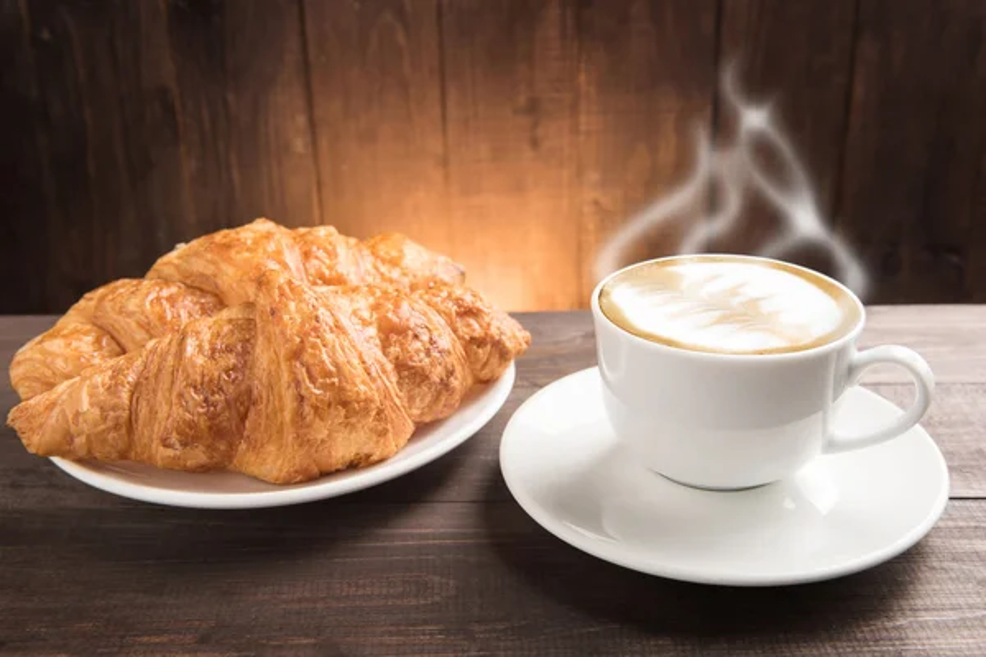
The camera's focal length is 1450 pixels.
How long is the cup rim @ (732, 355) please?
approximately 87 mm
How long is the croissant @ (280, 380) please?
approximately 177 mm
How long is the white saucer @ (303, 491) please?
approximately 148 mm
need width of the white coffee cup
approximately 103 mm
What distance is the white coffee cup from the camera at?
approximately 453 mm
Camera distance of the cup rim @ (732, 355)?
approximately 448 mm
